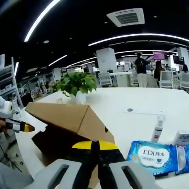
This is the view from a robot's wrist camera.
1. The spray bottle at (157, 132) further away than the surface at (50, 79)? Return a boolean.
false
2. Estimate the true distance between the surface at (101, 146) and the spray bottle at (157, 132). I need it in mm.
224 mm
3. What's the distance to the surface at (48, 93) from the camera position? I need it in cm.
456.5 cm from the camera.
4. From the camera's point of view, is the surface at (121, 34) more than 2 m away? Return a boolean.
true
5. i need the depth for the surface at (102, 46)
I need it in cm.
502.5 cm or so.
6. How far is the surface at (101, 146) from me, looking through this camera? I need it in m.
Depth: 0.083 m.
